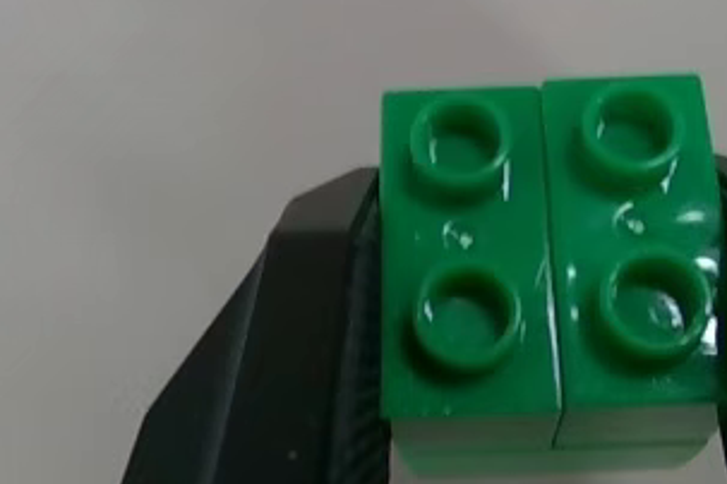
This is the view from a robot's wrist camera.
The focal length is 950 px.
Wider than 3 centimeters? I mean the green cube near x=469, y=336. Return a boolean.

false

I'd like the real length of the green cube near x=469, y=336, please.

about 3.3 centimeters

